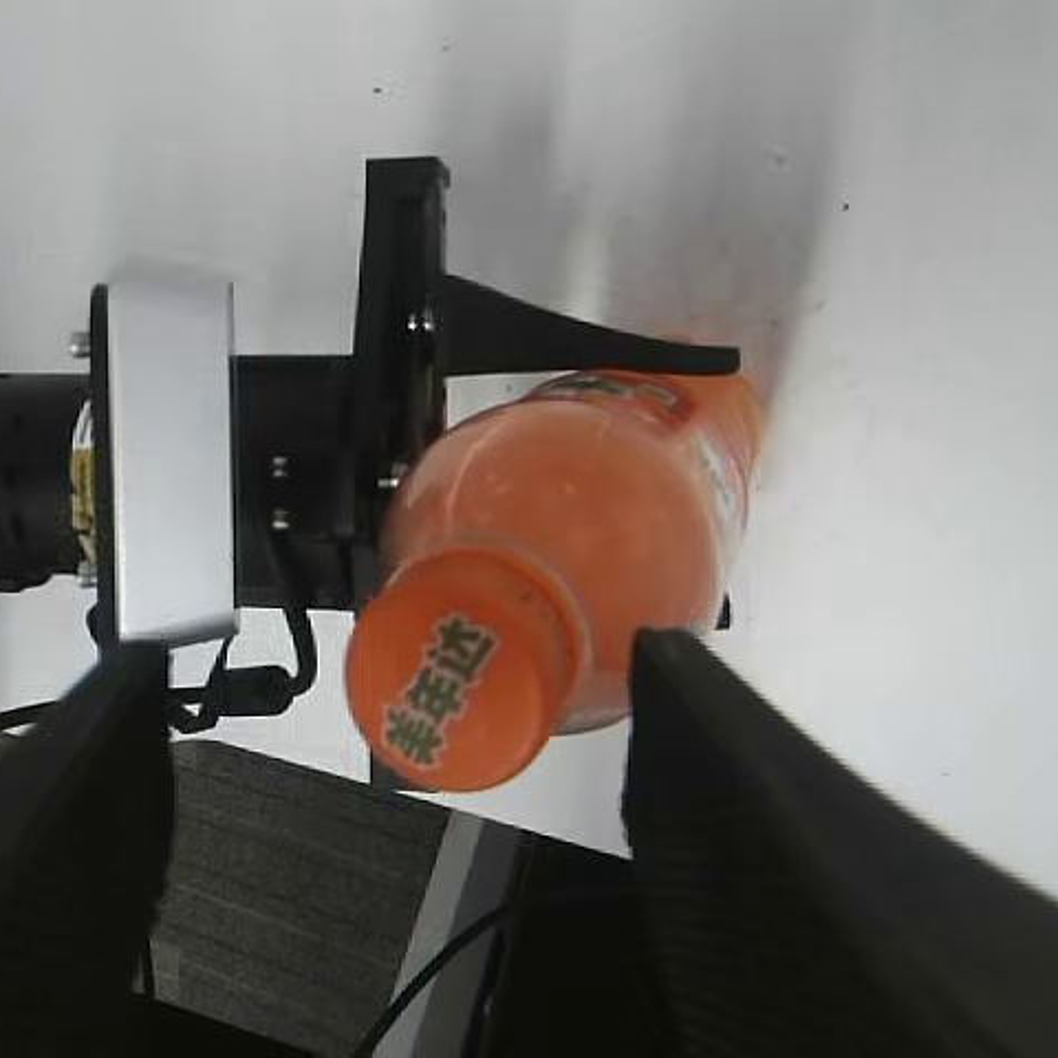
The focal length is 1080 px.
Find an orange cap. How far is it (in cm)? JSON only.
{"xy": [468, 649], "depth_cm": 13.8}
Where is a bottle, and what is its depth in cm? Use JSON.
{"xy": [567, 523], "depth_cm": 16.7}
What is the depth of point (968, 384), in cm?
32.6
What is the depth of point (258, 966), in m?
1.528
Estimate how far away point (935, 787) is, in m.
0.355
